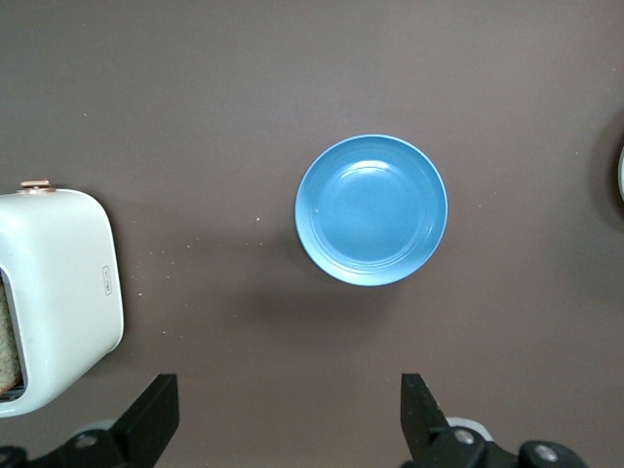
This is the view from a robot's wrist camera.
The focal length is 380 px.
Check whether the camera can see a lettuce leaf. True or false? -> false
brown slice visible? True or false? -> true
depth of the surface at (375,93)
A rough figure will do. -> Depth: 49 cm.
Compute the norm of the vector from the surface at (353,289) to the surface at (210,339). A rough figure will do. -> approx 22 cm
